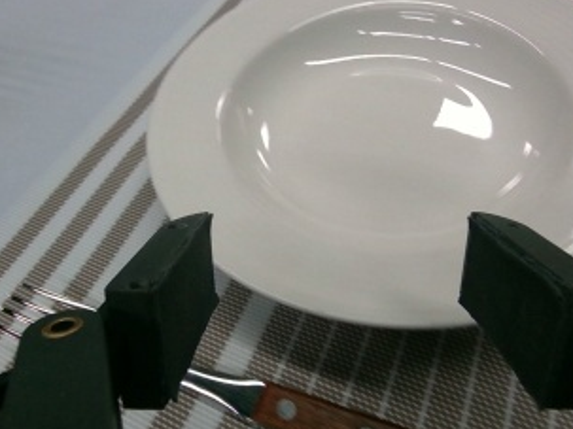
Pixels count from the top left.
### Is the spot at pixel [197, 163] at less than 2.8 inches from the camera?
No

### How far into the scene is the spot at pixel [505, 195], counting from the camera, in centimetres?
16.6

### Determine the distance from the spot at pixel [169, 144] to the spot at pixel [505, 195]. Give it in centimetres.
14.2

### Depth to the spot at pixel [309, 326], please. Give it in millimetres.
157

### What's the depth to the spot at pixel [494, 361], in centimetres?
14.0

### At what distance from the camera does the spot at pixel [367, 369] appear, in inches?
5.7

